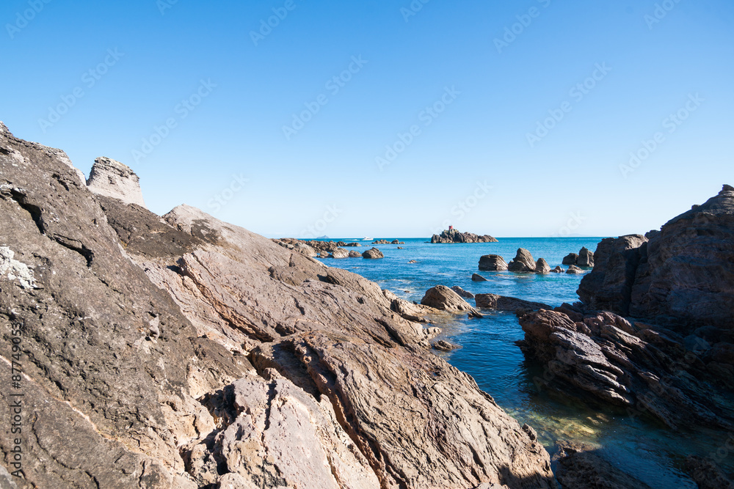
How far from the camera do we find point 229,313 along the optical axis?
9.82 meters

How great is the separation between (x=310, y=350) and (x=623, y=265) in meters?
21.9

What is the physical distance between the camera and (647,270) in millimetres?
19484

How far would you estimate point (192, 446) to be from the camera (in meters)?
4.99

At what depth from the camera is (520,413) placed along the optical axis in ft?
37.5

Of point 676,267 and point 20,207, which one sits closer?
point 20,207

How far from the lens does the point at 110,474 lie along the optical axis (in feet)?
13.3

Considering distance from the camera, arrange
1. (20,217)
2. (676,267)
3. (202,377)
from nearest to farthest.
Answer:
(20,217) < (202,377) < (676,267)

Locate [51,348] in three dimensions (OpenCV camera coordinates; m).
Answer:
(-4.45, 1.47, 4.56)

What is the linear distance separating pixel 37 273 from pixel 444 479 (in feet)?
25.8

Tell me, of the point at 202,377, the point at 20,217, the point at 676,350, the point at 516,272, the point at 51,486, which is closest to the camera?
the point at 51,486

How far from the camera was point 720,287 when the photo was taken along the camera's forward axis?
1498 centimetres

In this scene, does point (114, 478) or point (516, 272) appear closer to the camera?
point (114, 478)

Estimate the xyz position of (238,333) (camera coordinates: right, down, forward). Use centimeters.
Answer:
(-379, 265, 956)

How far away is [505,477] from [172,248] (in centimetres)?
1173

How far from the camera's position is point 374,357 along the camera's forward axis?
8.17m

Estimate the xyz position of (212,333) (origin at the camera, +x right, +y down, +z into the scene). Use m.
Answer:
(-4.22, 2.45, 8.84)

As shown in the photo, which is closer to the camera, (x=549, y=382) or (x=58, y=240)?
(x=58, y=240)

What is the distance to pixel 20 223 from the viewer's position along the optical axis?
16.2 ft

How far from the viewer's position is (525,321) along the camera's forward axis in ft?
53.7

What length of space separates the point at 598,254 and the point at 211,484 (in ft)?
95.8

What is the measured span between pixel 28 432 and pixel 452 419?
280 inches

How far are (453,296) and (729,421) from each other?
54.1 ft
